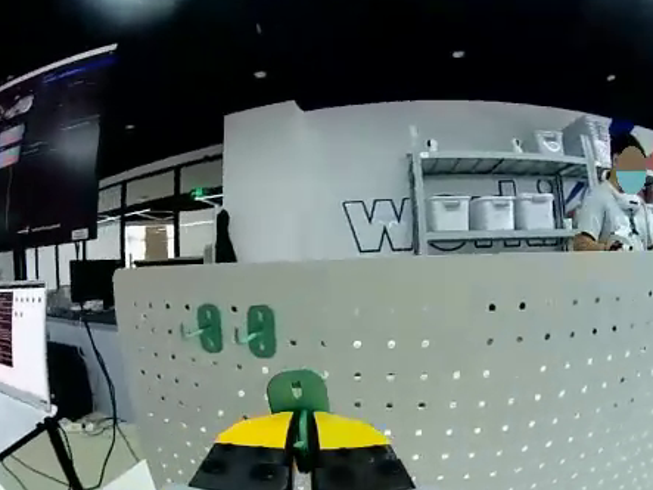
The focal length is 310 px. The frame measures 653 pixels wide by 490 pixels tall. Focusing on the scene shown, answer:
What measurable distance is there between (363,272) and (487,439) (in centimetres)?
17.9

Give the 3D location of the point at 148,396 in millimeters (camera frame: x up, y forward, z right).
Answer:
(-168, 278, -198)

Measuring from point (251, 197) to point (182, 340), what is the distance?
2775 mm

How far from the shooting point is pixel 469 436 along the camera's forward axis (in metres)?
0.201

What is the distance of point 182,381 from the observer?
0.870 feet

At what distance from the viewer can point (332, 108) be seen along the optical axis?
286.1 centimetres

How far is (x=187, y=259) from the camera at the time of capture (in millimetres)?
3488

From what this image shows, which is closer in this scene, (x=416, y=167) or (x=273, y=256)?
(x=416, y=167)

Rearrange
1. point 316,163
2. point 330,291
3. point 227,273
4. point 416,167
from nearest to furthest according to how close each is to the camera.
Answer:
point 330,291
point 227,273
point 416,167
point 316,163

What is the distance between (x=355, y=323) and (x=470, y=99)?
3.151 meters

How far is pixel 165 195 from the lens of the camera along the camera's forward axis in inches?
147.17

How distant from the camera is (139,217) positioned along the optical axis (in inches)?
149.38

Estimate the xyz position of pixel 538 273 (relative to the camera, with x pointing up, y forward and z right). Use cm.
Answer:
(-1.8, 19.6, 16.1)

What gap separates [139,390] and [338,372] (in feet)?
0.781

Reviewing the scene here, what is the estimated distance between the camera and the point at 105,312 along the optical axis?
2091mm

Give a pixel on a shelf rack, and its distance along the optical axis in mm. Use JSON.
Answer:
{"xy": [501, 166], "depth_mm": 2196}

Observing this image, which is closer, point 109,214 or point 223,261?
point 223,261

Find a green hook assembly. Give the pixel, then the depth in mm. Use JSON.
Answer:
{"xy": [297, 393], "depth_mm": 119}

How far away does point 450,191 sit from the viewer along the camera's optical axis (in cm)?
260.2
